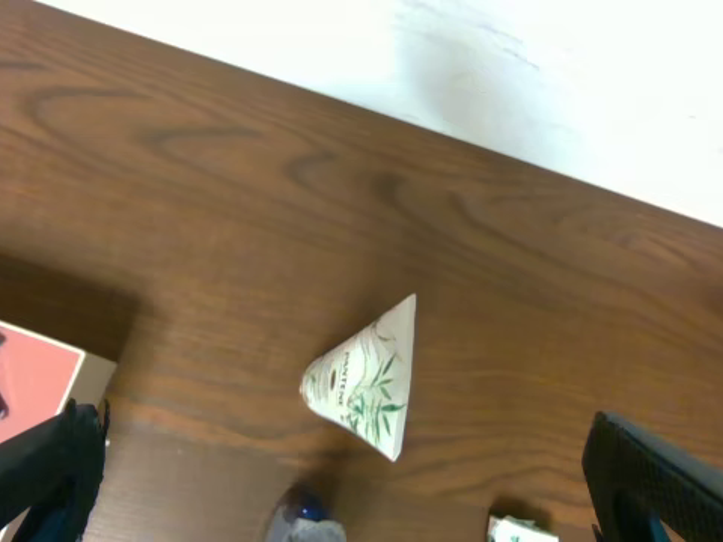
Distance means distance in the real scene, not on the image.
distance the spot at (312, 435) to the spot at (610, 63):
0.378 m.
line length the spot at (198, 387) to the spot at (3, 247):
0.198 m.
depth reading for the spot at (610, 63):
0.378 m.
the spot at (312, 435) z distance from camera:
0.410 m.
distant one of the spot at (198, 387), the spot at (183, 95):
The spot at (183, 95).
